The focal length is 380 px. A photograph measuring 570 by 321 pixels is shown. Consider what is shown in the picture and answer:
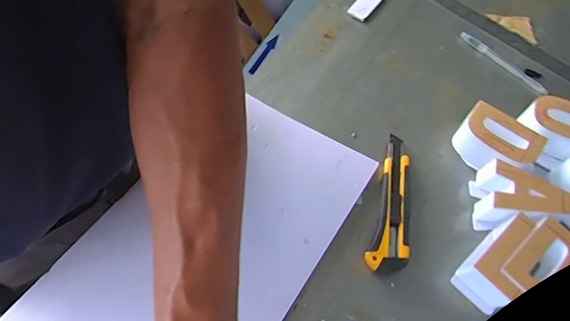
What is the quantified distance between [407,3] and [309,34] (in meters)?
0.164

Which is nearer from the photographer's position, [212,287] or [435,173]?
[212,287]

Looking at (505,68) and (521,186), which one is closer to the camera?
(521,186)

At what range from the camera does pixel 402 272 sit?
0.394m

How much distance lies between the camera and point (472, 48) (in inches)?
21.39

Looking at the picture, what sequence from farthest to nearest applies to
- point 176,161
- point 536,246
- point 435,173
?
point 435,173, point 536,246, point 176,161

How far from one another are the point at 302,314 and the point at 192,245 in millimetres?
199

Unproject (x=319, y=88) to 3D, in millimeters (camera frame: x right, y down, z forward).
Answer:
(46, -96, 497)

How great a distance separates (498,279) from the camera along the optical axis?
35.0 centimetres

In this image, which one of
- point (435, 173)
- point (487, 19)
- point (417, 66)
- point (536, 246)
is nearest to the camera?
point (536, 246)

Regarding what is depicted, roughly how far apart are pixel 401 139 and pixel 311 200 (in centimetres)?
13.8

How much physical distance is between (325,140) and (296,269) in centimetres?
15.6

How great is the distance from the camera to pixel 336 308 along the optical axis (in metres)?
0.378

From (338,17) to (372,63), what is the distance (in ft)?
0.317

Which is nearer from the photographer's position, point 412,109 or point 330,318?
point 330,318

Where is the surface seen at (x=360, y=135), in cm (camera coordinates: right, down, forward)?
(9.3, -3.0, 46.6)

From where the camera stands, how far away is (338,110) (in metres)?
0.480

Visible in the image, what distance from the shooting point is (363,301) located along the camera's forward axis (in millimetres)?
381

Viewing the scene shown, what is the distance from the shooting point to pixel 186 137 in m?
0.217

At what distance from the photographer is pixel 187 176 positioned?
0.219 m

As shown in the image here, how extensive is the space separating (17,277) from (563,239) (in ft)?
1.802

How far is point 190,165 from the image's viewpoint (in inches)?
8.59

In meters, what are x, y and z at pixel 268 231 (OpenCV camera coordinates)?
(-0.018, 0.077, 0.407)
